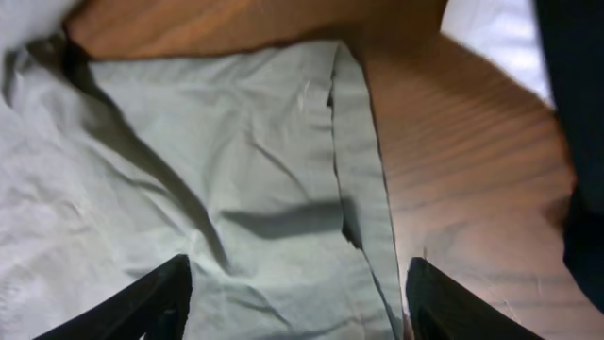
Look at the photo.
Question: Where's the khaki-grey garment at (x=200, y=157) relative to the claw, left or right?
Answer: The khaki-grey garment at (x=200, y=157)? left.

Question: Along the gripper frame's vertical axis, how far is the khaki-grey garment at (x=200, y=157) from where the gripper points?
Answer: Move the gripper 0.9 in down.

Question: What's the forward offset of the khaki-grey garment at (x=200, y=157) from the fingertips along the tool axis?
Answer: Estimated 6.1 in.

